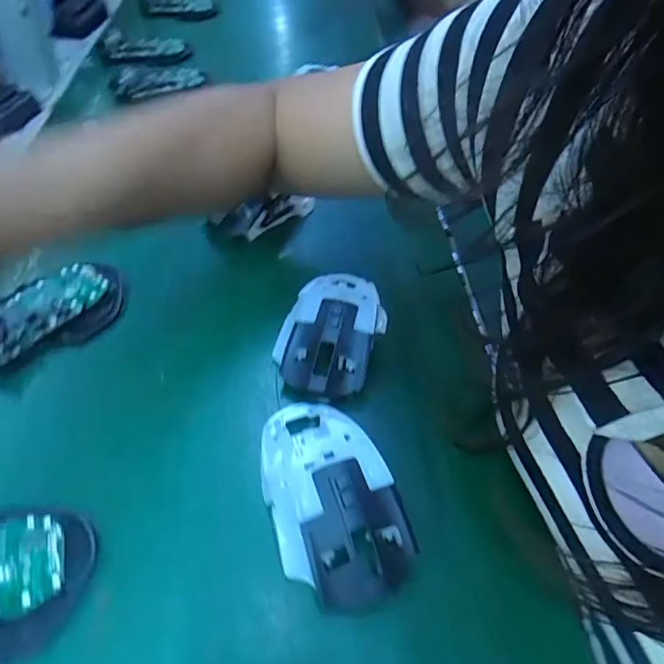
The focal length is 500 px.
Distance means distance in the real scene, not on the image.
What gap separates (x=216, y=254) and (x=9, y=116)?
31.3 centimetres

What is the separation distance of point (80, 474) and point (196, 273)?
170 mm

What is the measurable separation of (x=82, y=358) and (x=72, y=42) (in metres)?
0.541

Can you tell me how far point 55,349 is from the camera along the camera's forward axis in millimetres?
350

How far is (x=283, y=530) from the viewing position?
10.15 inches

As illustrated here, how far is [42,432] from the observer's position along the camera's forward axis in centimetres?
34.5

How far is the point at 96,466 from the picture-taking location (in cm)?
35.4

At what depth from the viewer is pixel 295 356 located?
332 millimetres

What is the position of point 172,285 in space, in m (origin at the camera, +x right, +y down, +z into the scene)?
(-0.126, -0.037, 0.397)

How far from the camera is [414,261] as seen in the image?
1.252 feet

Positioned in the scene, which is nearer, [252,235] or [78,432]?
[78,432]

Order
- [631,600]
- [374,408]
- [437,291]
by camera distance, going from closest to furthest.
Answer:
[631,600], [374,408], [437,291]

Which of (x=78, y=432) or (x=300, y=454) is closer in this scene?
(x=300, y=454)

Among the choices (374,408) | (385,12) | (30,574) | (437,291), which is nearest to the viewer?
(30,574)

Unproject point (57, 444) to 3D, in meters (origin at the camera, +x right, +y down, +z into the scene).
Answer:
(-0.191, 0.078, 0.349)

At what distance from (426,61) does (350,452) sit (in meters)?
0.206

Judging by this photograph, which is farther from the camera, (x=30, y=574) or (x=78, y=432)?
(x=78, y=432)

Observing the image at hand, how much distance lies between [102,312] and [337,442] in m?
0.207

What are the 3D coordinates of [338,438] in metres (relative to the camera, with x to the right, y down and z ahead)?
(0.003, 0.060, 0.281)

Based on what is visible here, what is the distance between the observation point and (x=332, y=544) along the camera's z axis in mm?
247

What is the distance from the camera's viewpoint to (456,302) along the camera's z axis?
367 mm

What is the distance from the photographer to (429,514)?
294mm

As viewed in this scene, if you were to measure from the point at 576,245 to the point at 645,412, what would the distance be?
0.077m
